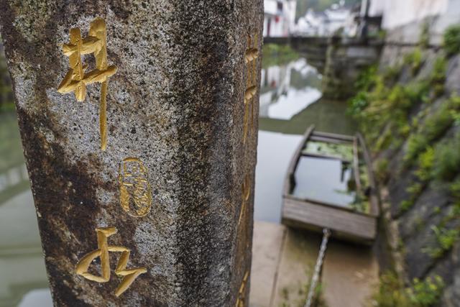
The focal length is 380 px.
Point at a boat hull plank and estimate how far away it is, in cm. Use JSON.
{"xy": [329, 220], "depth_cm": 435.0}
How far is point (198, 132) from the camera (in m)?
2.286
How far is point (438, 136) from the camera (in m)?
4.694
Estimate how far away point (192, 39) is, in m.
2.208
